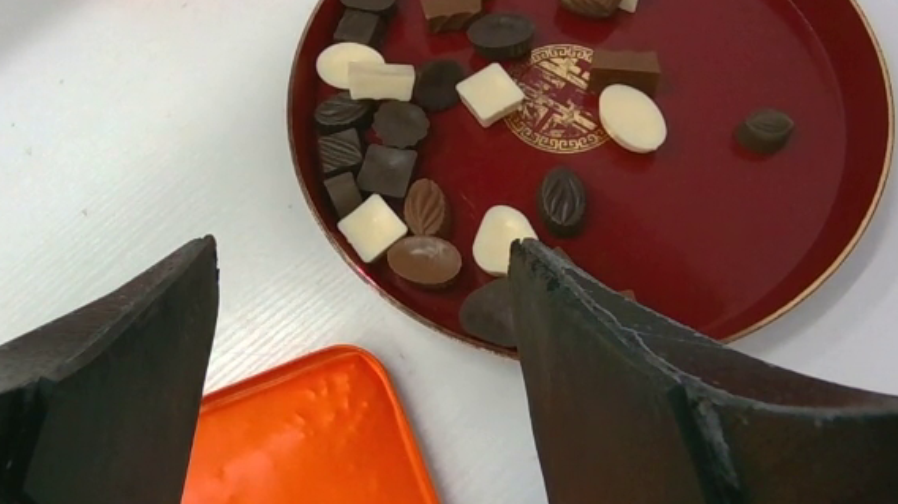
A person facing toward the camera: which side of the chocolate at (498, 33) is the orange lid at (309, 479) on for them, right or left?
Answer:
Right
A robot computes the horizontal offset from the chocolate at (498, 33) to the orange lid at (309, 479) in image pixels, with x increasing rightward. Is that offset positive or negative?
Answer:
Negative
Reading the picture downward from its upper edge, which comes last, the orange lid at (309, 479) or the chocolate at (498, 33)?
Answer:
The orange lid
